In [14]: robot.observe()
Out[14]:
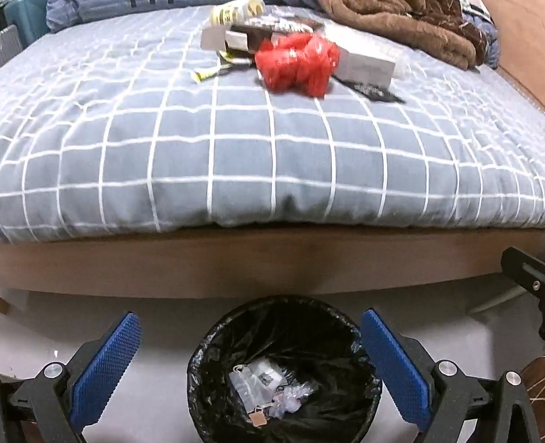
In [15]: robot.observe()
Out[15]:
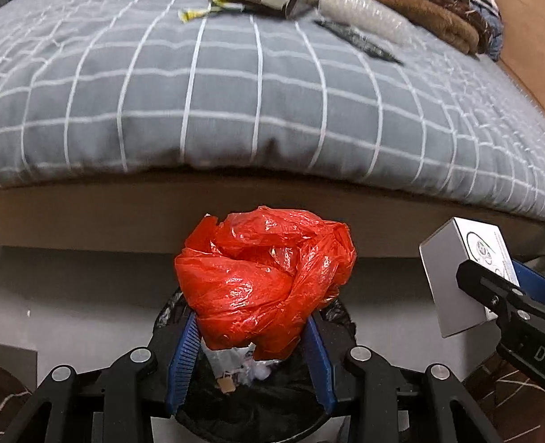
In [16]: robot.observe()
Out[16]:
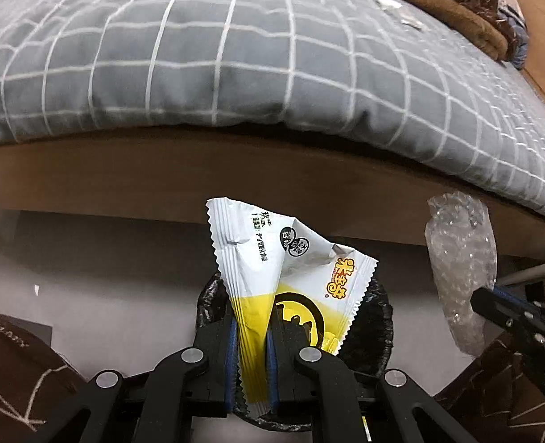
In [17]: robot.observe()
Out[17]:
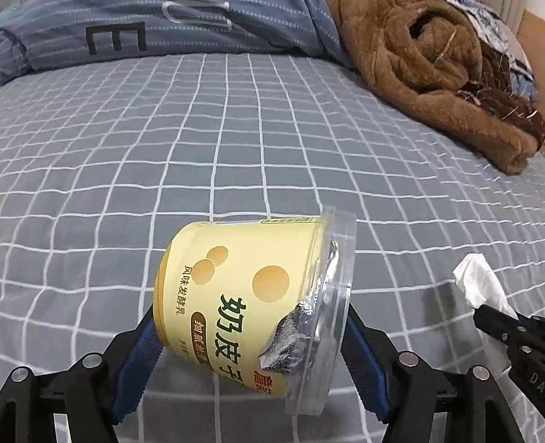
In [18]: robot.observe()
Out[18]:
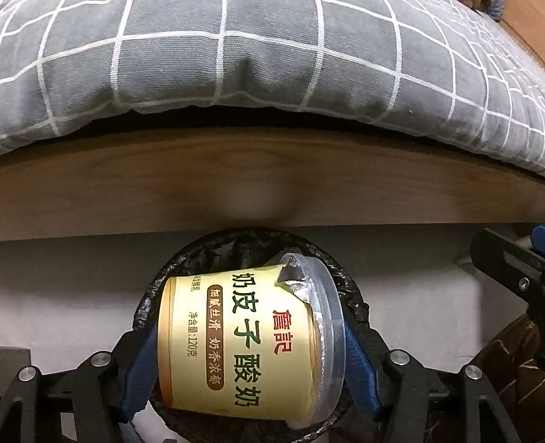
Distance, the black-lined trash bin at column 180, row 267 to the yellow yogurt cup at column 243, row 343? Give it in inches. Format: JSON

{"value_in": 9.4}

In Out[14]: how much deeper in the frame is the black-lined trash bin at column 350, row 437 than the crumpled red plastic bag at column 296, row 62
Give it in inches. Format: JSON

{"value_in": 2.6}

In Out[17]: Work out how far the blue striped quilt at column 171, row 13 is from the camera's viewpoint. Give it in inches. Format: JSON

{"value_in": 17.9}

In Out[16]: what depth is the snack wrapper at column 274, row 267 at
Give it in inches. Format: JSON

{"value_in": 4.0}

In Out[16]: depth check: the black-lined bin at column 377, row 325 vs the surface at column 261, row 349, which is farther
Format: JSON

{"value": "black-lined bin at column 377, row 325"}

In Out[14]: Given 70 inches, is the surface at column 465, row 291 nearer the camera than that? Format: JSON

{"value": true}

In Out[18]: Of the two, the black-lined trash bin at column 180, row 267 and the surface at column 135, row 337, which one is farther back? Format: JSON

{"value": "black-lined trash bin at column 180, row 267"}

